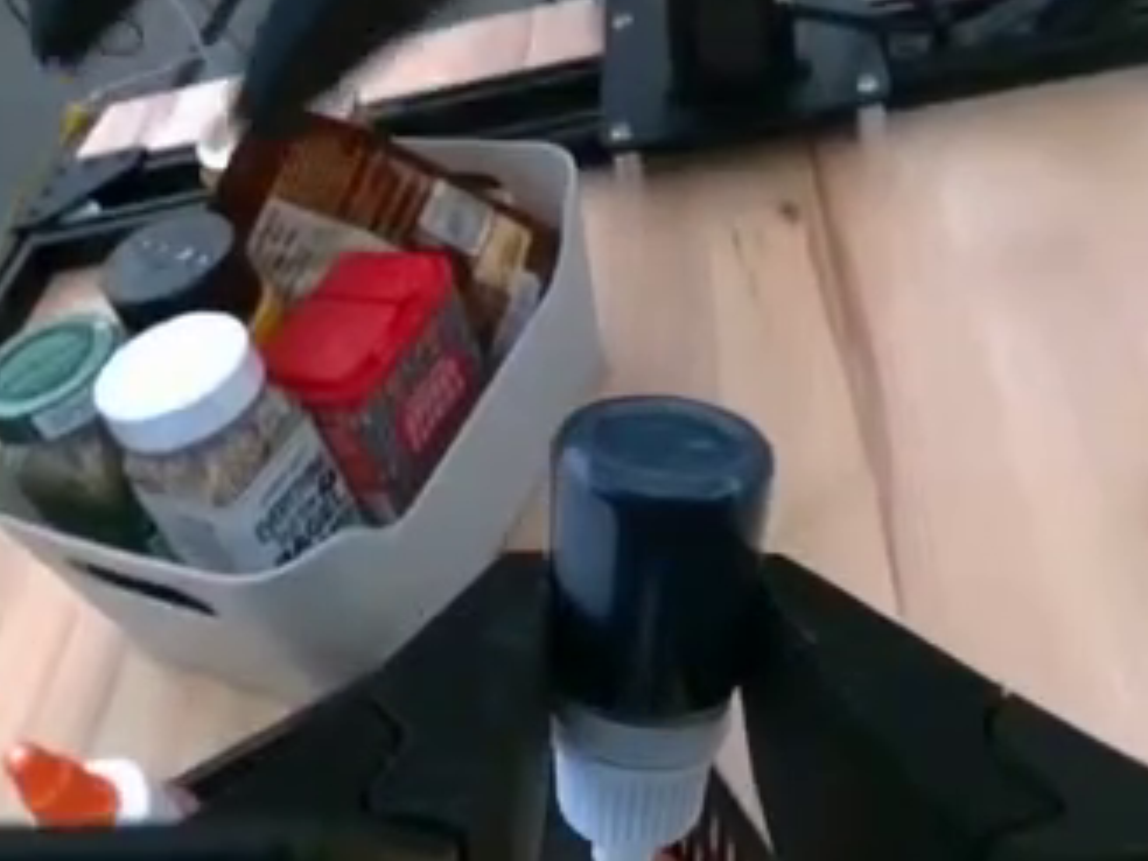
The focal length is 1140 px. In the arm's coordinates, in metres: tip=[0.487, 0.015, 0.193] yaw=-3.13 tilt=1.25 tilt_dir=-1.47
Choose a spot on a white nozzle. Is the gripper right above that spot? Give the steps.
White nozzle: pixel (631, 792)
Where the gripper would land: (649, 613)
Error right in the image ≈ -0.003 m
Error up in the image ≈ -0.016 m
Image right, in the arm's axes = (cos(yaw), sin(yaw)) = (cos(-3.13), sin(-3.13)) = (-1.000, -0.012)
Image up, in the arm's axes = (-sin(yaw), cos(yaw)) = (0.012, -1.000)
Move = error right × image right + error up × image up = -0.003 × (-1.000, -0.012) + (-0.016) × (0.012, -1.000) = (0.003, 0.016) m
New position = tip + move = (0.487, 0.015) + (0.003, 0.016) = (0.490, 0.031) m
Distance to move = √(0.003² + 0.016²) = 0.016 m
Lined up (within 0.02 m)? 0.016 < 0.02, so yes
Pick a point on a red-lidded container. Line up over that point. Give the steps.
Red-lidded container: pixel (376, 362)
Where the gripper would land: (649, 613)
Error right in the image ≈ -0.087 m
Error up in the image ≈ 0.196 m
Image right, in the arm's axes = (cos(yaw), sin(yaw)) = (cos(-3.13), sin(-3.13)) = (-1.000, -0.012)
Image up, in the arm's axes = (-sin(yaw), cos(yaw)) = (0.012, -1.000)
Move = error right × image right + error up × image up = -0.087 × (-1.000, -0.012) + 0.196 × (0.012, -1.000) = (0.089, -0.195) m
New position = tip + move = (0.487, 0.015) + (0.089, -0.195) = (0.576, -0.180) m
Distance to move = √(0.089² + (-0.195)²) = 0.214 m
Lined up already (within 0.02 m)? 0.214 ≥ 0.02, so no
